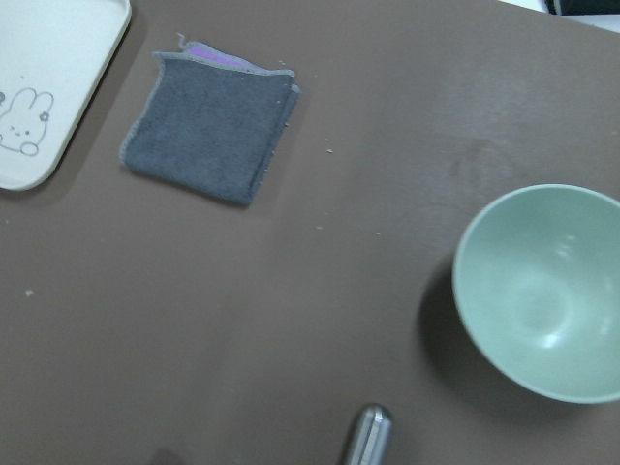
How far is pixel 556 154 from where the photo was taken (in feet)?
1.147

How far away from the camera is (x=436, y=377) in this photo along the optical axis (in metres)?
0.314

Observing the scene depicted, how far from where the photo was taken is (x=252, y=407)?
12.62 inches

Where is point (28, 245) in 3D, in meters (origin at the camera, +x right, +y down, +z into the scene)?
(-0.235, 0.012, 0.373)

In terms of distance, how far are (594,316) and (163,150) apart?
348 mm

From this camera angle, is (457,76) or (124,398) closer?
(124,398)

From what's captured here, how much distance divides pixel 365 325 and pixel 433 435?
0.085 meters

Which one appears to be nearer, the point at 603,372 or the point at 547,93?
the point at 603,372

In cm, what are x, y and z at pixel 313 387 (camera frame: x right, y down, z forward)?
(0.2, 11.2, 32.0)

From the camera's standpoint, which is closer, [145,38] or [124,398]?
[124,398]

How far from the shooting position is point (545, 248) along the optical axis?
0.324 meters

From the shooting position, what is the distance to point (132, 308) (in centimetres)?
35.0

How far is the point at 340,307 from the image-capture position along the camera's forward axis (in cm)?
33.4

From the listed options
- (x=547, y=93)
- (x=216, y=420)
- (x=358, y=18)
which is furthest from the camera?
(x=358, y=18)

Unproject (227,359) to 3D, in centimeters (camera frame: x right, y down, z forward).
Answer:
(-6.2, 9.5, 33.2)

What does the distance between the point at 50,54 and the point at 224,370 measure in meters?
0.339

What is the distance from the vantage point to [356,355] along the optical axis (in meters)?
0.324

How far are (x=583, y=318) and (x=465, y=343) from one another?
3.25 inches

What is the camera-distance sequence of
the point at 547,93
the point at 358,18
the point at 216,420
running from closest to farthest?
1. the point at 216,420
2. the point at 547,93
3. the point at 358,18

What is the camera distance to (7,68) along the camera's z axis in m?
0.424

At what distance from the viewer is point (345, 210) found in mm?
354

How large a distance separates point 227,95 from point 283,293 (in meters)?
0.175

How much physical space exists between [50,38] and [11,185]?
152 millimetres
